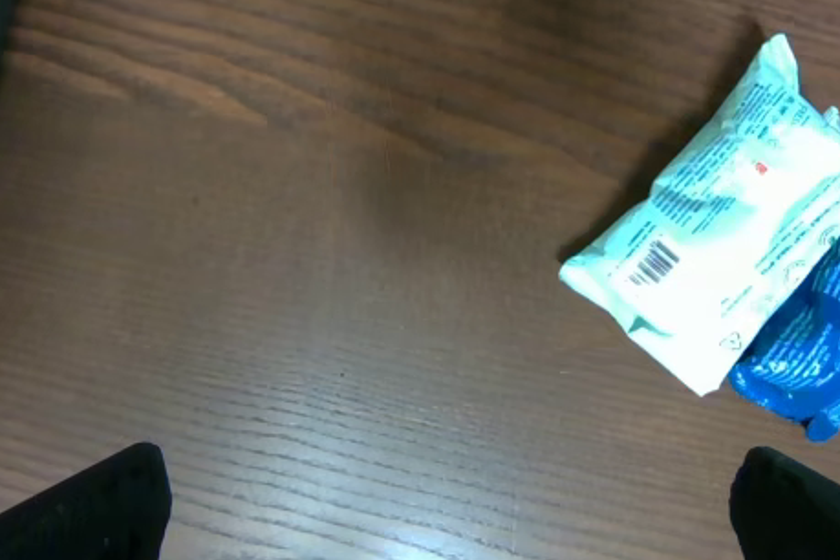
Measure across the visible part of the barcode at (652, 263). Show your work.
Actual span ≈ 1.9 cm
Opposite edges: (634, 282), (668, 249)
Apparent span = √((668 - 634)² + (282 - 249)²) = 47 px
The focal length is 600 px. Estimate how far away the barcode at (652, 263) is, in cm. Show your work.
Distance from the camera = focal length · actual span / apparent span = 600 · 1.9 / 47 = 24.3 cm
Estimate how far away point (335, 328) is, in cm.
26.0
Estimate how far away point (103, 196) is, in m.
0.256
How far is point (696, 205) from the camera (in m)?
0.238
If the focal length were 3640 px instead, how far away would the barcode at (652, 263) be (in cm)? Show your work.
Distance from the camera = focal length · actual span / apparent span = 3640 · 1.9 / 47 = 147.1 cm
